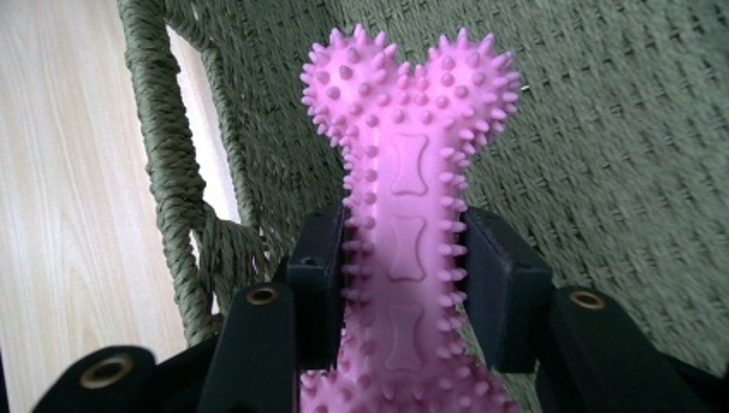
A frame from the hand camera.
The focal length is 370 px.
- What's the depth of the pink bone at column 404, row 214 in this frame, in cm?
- 7.8 cm.
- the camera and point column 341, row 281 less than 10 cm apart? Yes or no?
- Yes.
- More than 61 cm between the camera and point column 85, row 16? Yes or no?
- No.
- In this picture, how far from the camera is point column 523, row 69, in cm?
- 19.9 cm.
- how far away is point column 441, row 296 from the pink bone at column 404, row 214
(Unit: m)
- 0.018 m.
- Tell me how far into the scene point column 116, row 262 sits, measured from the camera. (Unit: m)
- 0.242 m.
